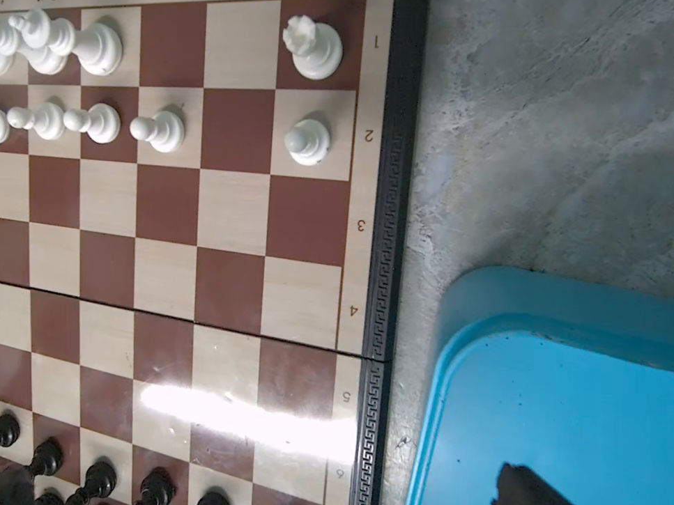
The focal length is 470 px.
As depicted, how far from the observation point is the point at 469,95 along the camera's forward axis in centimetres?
17.9

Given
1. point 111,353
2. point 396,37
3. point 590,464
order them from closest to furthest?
point 396,37
point 590,464
point 111,353

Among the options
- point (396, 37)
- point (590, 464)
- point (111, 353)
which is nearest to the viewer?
point (396, 37)

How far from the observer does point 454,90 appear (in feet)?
0.59

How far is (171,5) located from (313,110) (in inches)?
2.90

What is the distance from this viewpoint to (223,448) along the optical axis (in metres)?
0.21

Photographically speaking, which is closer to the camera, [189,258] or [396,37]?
[396,37]

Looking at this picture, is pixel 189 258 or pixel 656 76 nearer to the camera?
pixel 656 76

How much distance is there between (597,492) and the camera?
0.630 ft

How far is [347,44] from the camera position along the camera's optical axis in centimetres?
17.1

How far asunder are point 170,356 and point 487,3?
0.598ft

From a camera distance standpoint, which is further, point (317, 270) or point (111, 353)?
point (111, 353)

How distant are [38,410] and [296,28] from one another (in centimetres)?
21.8

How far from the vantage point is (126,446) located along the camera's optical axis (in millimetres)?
219

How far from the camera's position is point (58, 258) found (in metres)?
0.21

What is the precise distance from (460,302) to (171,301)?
0.12 metres

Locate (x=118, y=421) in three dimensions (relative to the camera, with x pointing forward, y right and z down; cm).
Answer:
(21.7, -10.6, 7.6)

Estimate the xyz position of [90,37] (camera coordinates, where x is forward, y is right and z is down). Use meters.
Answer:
(0.176, -0.102, -0.083)

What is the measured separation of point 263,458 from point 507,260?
124 millimetres

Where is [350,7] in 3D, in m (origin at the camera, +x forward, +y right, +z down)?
(0.169, 0.004, -0.083)

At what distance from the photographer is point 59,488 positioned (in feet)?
0.76

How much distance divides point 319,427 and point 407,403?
0.04m

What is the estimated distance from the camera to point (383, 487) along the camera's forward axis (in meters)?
0.21
